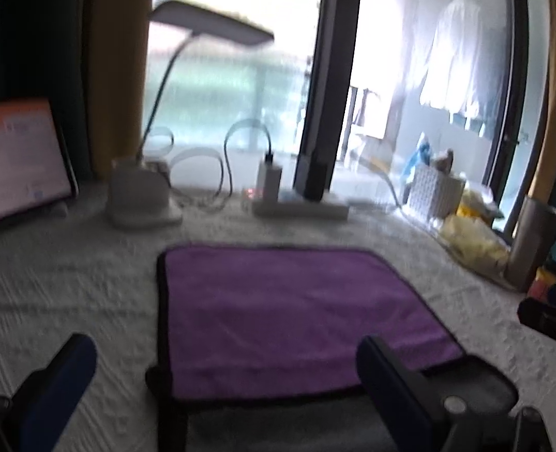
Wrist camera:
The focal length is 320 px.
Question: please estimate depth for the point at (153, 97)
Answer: 0.553 m.

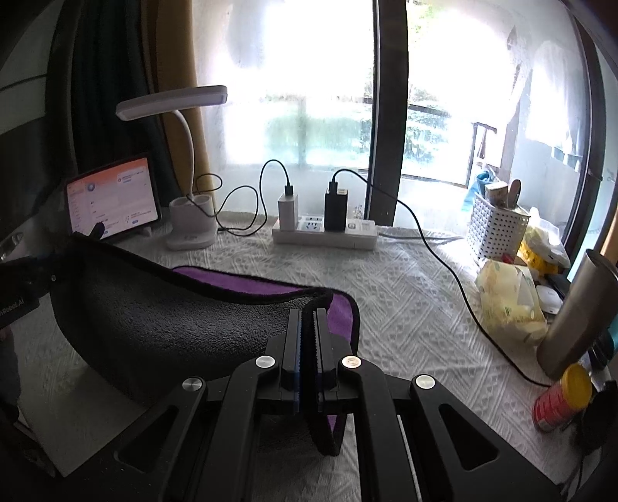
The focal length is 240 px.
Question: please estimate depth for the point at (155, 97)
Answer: 0.204 m.

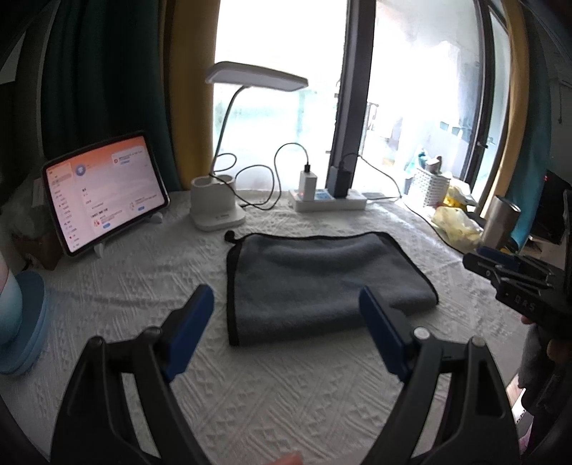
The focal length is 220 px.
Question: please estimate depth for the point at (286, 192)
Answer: 0.557 m.

